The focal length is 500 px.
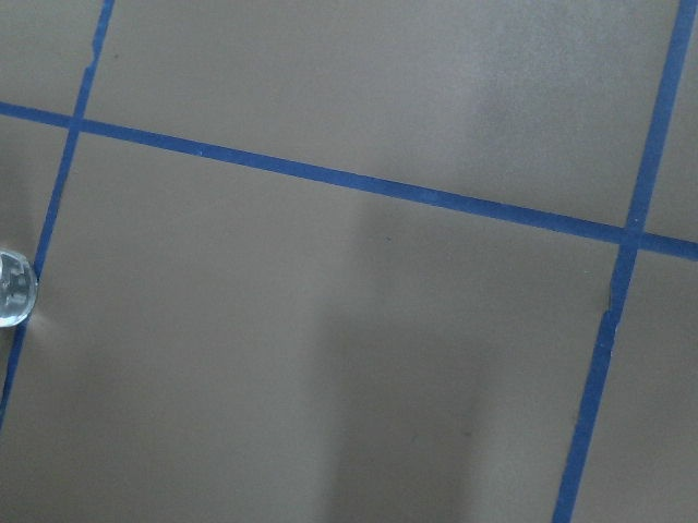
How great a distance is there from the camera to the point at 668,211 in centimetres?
29.1

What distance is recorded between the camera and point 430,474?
312 mm

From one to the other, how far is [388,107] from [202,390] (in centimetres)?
23.2

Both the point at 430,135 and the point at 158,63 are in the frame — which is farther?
the point at 158,63

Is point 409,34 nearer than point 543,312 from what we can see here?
No

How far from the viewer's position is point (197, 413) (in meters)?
0.350

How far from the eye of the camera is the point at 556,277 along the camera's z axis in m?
0.303

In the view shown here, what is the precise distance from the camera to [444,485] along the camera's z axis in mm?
310

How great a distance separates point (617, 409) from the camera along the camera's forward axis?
29.1 centimetres

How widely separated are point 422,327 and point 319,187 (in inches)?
4.55

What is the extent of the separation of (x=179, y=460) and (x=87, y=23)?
1.117ft

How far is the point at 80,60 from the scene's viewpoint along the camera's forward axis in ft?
1.294

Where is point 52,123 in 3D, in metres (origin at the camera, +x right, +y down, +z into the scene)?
(-0.234, -0.107, 0.396)

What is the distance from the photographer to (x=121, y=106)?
0.382 m

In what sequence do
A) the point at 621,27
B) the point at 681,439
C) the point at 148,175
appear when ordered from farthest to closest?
1. the point at 148,175
2. the point at 621,27
3. the point at 681,439

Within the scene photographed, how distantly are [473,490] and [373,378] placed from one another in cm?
9.0

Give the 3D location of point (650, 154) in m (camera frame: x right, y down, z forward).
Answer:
(0.176, -0.062, 0.295)

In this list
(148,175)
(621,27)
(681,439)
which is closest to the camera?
(681,439)

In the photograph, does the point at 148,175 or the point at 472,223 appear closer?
the point at 472,223

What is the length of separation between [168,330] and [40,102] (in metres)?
0.215

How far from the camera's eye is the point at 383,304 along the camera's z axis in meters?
0.326

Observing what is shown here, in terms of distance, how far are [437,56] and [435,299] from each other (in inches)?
6.22

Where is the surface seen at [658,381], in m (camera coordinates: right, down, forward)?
(0.175, 0.070, 0.287)
